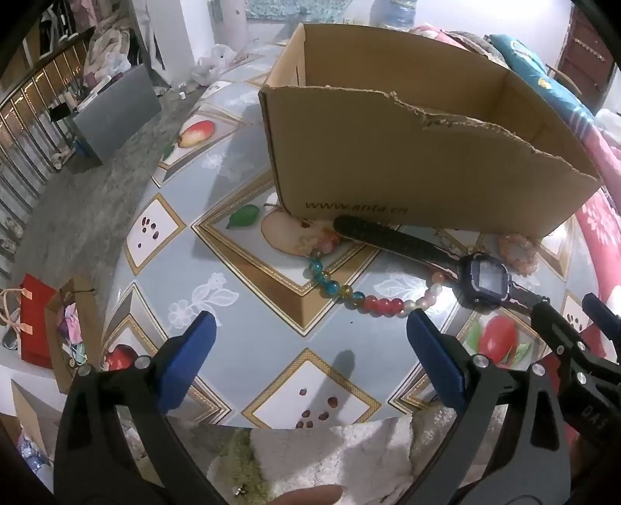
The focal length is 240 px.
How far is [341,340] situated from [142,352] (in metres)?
0.155

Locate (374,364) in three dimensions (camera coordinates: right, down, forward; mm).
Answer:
(41, 78, 142)

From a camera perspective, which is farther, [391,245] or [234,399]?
[391,245]

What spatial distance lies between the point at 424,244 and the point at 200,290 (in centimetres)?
17.4

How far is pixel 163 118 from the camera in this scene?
3.656 feet

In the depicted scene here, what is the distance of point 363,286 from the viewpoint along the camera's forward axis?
0.166 m

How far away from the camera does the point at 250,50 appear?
16.42 inches

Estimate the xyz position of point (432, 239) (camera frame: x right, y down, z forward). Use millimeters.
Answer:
(101, -6, 183)

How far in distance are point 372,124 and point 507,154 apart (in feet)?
0.296

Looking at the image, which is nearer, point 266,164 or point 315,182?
point 315,182

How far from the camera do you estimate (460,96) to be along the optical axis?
252mm

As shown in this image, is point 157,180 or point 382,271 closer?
point 382,271

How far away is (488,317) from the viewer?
0.492ft

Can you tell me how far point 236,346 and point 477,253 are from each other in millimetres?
197

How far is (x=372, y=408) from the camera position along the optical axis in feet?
0.424

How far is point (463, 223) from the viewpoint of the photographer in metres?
0.177

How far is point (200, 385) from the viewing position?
0.438 feet
